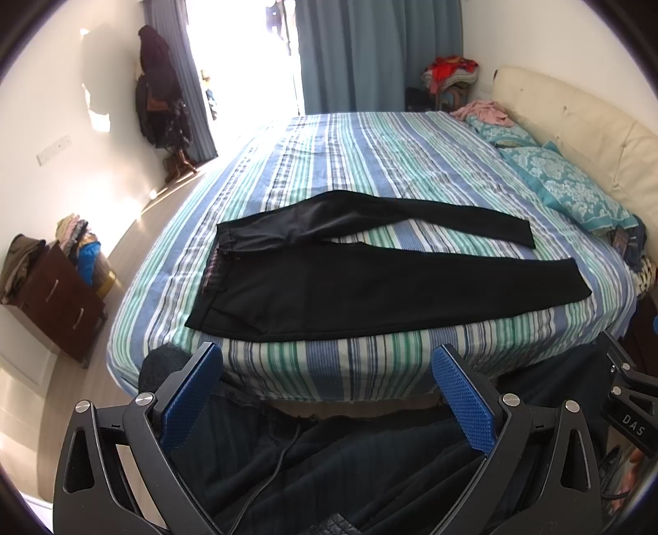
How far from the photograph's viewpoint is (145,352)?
0.41 meters

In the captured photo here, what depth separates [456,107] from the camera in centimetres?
190.7

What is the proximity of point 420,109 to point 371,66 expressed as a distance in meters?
0.65

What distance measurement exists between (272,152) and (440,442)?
3.988ft

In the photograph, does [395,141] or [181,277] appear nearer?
[181,277]

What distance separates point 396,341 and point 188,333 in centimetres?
39.0

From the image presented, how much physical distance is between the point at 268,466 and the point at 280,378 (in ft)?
0.75

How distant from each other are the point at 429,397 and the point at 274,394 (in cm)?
38.3

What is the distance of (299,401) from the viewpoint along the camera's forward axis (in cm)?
55.2

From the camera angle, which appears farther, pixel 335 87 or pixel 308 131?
pixel 335 87

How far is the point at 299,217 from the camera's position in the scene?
66.0cm

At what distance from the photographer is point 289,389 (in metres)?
0.48

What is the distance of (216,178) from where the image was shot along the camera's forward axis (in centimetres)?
95.4

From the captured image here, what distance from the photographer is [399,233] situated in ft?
1.98

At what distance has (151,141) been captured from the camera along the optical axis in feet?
5.85

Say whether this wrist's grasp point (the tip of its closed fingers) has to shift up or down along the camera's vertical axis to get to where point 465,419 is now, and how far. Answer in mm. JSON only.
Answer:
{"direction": "down", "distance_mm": 20}

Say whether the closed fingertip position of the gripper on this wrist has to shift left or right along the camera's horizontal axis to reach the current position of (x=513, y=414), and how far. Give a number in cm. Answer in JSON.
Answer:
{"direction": "right", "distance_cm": 6.0}

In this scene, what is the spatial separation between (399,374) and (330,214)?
1.392 feet

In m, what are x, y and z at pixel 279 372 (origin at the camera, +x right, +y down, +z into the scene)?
(-0.082, 0.172, 0.420)

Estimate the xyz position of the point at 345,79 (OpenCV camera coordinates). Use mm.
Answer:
(182, -1907, 1957)

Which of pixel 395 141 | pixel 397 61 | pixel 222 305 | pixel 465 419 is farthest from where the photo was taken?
pixel 397 61

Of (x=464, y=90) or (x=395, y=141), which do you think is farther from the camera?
(x=464, y=90)

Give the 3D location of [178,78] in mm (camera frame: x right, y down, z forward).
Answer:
(-1351, -1785, 1503)

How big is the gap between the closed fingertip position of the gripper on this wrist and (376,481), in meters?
0.20

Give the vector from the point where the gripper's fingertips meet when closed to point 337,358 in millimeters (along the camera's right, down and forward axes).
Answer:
(18, 104, 274)

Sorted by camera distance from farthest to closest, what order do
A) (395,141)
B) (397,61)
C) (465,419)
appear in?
(397,61)
(395,141)
(465,419)

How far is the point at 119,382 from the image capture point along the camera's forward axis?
48.9 cm
